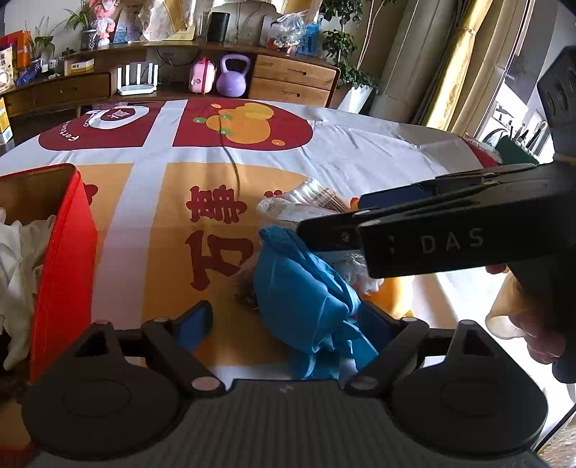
Determine the distance from the spot at pixel <381, 104> to the spot at pixel <419, 325>. I need it in feet.
Answer:
6.4 feet
Give an estimate of the distance between the spot at pixel <342, 345> and the spot at pixel <169, 223>. I need it in feet.
Answer:
0.5 feet
Which one is closer up, the spot at pixel <409, 101> or the spot at pixel <218, 27>?
Answer:
The spot at pixel <218, 27>
Estimate the distance from the camera to the spot at pixel <169, 223>. I need it in feet.
Answer:
0.7 feet
What's the extra depth of the spot at pixel <381, 104> beyond the spot at pixel <419, 325>? I need it in feet.
Answer:
5.1 feet
What's the camera's distance to the spot at pixel <300, 35>? I need it in feet.
Answer:
4.3 feet
